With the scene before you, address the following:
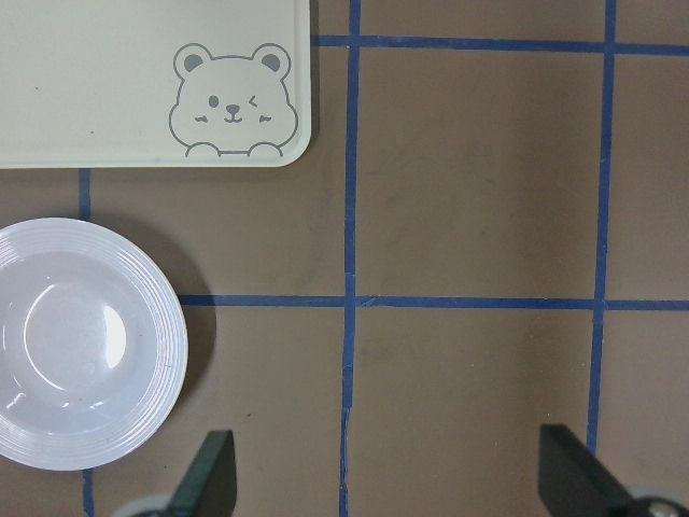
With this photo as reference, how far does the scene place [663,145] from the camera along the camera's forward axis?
46.7 centimetres

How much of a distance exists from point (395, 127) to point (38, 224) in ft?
1.059

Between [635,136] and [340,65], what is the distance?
282mm

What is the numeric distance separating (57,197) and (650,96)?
555 millimetres

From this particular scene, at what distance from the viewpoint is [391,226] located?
1.532 ft

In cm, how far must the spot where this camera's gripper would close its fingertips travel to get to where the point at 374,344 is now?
31.6

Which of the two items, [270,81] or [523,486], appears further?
[523,486]

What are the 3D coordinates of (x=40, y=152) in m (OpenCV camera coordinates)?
(-0.277, -0.096, 0.451)

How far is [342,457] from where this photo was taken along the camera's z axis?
482mm

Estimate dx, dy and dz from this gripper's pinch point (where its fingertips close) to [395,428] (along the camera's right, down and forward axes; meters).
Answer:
(0.035, 0.105, 0.321)

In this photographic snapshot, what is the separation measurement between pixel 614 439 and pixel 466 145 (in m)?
0.320

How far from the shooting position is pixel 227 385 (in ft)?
1.555

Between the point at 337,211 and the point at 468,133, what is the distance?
0.141 metres

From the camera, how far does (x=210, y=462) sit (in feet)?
0.413

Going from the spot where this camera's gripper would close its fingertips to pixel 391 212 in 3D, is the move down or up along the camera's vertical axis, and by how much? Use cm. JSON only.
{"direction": "up", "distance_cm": 10.0}

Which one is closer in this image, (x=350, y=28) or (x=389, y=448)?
(x=350, y=28)

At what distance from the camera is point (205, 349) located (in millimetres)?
471

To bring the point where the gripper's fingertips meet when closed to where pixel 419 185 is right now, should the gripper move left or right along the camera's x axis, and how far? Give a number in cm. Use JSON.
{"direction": "right", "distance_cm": 5.6}

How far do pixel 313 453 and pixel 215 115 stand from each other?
32.9 cm

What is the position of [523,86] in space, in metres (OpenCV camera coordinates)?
(0.163, -0.158, 0.460)

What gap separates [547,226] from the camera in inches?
18.52

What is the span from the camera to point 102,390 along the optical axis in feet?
1.516

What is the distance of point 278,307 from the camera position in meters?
0.470

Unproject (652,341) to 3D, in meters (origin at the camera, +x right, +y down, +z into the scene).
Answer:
(0.295, 0.080, 0.481)

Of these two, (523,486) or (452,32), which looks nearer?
(452,32)
